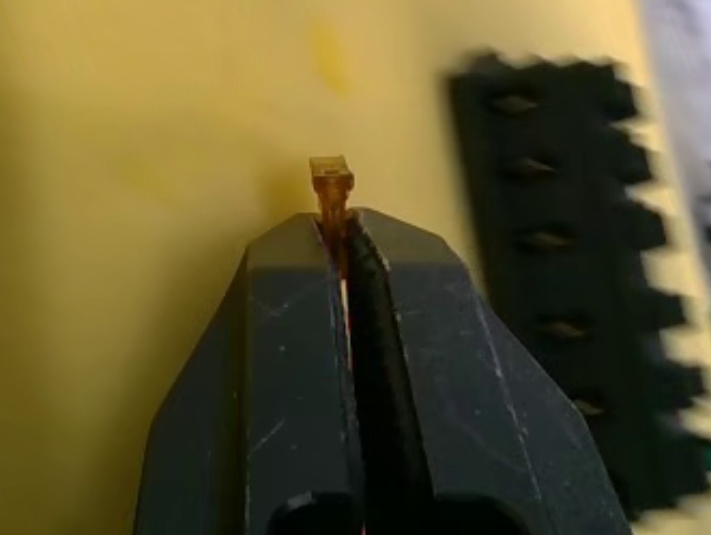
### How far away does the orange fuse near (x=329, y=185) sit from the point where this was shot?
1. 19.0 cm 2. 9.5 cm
2

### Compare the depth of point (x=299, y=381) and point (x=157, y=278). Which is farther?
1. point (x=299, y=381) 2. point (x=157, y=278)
2

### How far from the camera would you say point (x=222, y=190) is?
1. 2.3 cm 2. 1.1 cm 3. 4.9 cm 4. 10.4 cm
4

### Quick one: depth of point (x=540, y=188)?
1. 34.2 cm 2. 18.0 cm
2

